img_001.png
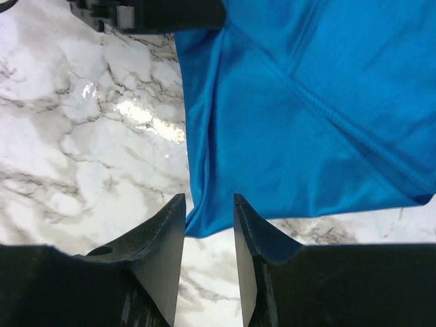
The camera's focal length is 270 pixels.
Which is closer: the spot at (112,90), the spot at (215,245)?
The spot at (112,90)
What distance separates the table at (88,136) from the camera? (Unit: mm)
251mm
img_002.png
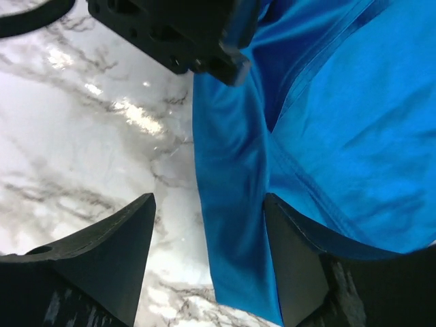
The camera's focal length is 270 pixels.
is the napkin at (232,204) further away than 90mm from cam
Yes
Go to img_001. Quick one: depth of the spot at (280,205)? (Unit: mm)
238mm
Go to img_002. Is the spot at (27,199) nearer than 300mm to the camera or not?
Yes
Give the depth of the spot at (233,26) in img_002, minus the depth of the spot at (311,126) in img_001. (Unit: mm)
-144mm
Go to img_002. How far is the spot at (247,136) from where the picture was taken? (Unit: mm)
192mm
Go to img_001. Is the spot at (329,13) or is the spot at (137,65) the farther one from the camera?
The spot at (137,65)
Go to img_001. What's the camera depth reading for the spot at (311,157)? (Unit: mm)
228mm
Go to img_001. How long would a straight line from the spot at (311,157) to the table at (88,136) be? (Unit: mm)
204mm
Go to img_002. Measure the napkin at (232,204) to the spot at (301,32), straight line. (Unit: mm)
129mm
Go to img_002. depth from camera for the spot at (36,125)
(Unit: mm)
199mm
